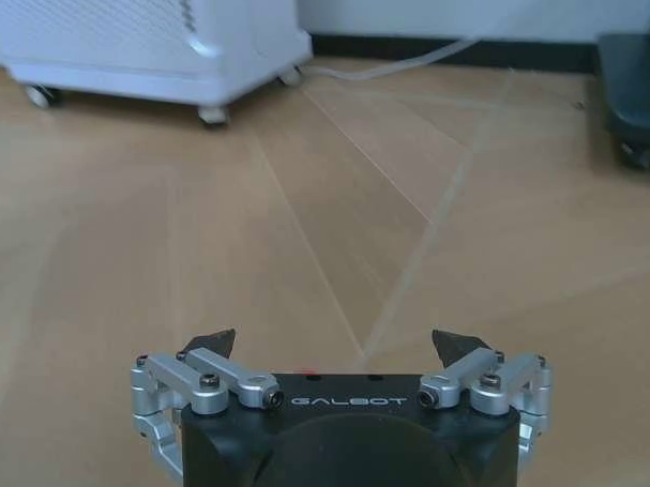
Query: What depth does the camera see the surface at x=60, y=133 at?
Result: That's 76.8 cm.
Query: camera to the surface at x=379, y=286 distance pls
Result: It's roughly 39.6 cm from the lens.
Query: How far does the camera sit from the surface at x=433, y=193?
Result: About 52.6 cm from the camera.
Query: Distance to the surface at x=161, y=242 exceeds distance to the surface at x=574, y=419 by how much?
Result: 18.8 cm.
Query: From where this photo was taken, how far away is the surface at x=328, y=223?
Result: Looks like 48.6 cm.
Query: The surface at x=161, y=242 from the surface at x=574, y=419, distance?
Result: That's roughly 41.9 cm.
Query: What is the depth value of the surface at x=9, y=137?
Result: 76.8 cm from the camera.
